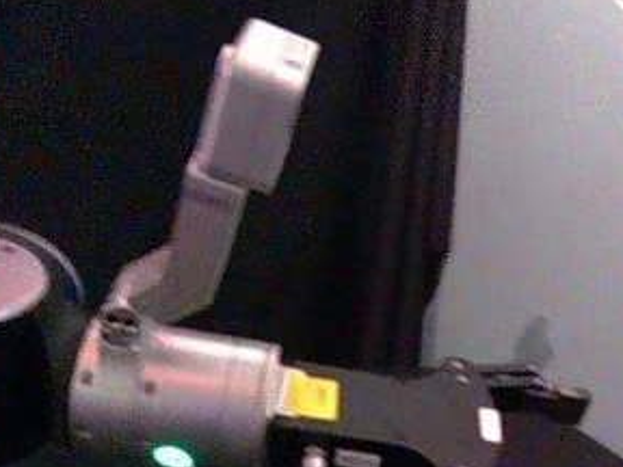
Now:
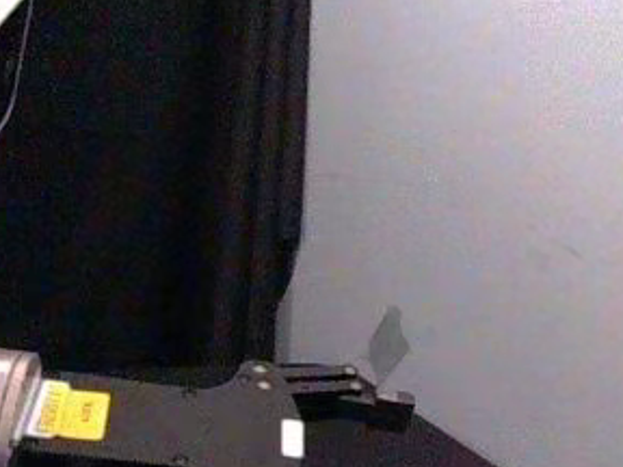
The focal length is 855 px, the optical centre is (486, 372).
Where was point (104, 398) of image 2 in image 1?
[334, 385]
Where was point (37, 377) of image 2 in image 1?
[280, 365]
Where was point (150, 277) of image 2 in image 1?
[309, 282]
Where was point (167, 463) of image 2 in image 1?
[389, 442]
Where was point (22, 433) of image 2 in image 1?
[273, 411]
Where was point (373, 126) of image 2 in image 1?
[523, 143]
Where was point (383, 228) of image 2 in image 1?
[531, 239]
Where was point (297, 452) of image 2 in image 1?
[495, 438]
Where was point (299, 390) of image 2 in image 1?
[492, 383]
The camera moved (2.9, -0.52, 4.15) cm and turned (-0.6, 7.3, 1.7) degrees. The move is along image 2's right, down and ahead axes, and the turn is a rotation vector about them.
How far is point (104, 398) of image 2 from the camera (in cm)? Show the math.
Same point in image 1: (334, 385)
Lens distortion: small
With the camera's turn undone = (334, 385) rotated by (0.6, -7.3, -1.7) degrees = (219, 383)
Disparity in x = 219 - 104 = 115 px
Pixels from centre = 219 - 486 = -267 px
Depth = (focal length × move right - pixels from centre × move ahead) / disparity = (855 × 2.9 - (-267) × 4.15) / 115 = (2479.5 - (-1108.05)) / 115 = 3587.55 / 115 = 31.2 cm
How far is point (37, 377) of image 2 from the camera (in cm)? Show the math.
Same point in image 1: (280, 365)
Lens distortion: small
With the camera's turn undone = (280, 365) rotated by (0.6, -7.3, -1.7) degrees = (160, 364)
Disparity in x = 160 - 37 = 123 px
Pixels from centre = 160 - 486 = -326 px
Depth = (focal length × move right - pixels from centre × move ahead) / disparity = (855 × 2.9 - (-326) × 4.15) / 123 = (2479.5 - (-1352.9)) / 123 = 3832.4 / 123 = 31.2 cm
